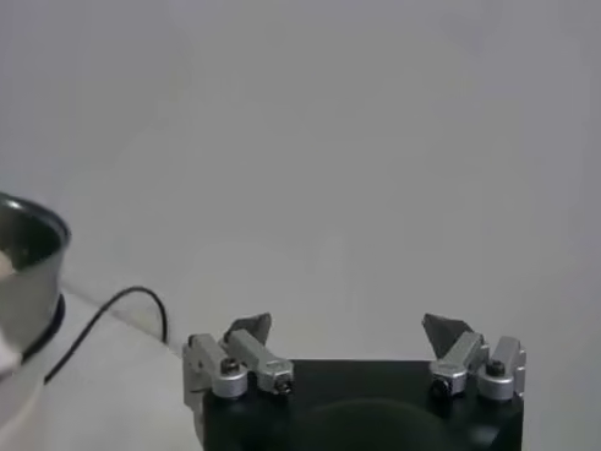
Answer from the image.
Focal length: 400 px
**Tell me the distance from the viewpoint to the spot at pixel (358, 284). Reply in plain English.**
In camera coordinates, the spot at pixel (358, 284) has a depth of 44.9 centimetres.

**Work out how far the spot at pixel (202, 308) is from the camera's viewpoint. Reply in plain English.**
The depth of the spot at pixel (202, 308) is 56.2 centimetres.

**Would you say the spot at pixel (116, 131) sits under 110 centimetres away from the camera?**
yes

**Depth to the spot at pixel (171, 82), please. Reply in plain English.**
The distance from the camera to the spot at pixel (171, 82) is 56.0 centimetres.

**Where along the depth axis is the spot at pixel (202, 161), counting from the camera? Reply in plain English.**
The z-distance from the camera to the spot at pixel (202, 161) is 54.5 centimetres.

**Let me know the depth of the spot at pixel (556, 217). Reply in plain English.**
The distance from the camera to the spot at pixel (556, 217) is 34.7 centimetres.

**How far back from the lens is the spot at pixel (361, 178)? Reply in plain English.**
From where the picture was taken, the spot at pixel (361, 178) is about 43.3 centimetres away.

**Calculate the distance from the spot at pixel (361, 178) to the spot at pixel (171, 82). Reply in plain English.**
The estimated distance from the spot at pixel (171, 82) to the spot at pixel (361, 178) is 30.8 centimetres.

